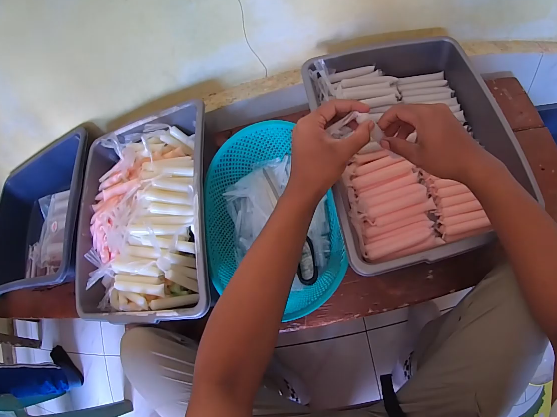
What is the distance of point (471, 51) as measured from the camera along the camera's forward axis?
20.55 inches

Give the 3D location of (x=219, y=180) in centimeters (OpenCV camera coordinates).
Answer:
(-10.3, -4.7, 52.4)

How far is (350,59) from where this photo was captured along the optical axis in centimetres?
49.4

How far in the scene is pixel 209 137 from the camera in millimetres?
675

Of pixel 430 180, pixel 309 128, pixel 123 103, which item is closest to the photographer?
pixel 309 128

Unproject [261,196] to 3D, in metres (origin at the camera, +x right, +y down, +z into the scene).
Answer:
(-0.030, -0.020, 0.535)

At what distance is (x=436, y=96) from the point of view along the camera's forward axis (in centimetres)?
50.5

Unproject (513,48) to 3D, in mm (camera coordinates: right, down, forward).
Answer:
(548, -399, 501)

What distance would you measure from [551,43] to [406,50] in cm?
48.0

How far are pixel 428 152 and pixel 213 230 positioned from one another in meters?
0.341

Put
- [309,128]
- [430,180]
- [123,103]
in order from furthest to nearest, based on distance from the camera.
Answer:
1. [123,103]
2. [430,180]
3. [309,128]

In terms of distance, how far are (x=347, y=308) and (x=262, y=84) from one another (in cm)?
47.4

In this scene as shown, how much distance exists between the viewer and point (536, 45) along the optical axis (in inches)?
18.71

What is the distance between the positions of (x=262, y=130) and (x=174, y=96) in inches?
10.38

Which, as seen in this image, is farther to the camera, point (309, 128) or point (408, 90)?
point (408, 90)

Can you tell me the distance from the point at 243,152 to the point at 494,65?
2.007ft

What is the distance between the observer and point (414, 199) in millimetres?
446

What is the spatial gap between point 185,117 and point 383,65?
0.386 metres

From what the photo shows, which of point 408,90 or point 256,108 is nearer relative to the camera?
point 408,90

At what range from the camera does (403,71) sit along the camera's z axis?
0.515 m

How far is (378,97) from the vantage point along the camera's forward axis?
483 mm

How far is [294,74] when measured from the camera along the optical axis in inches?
23.85
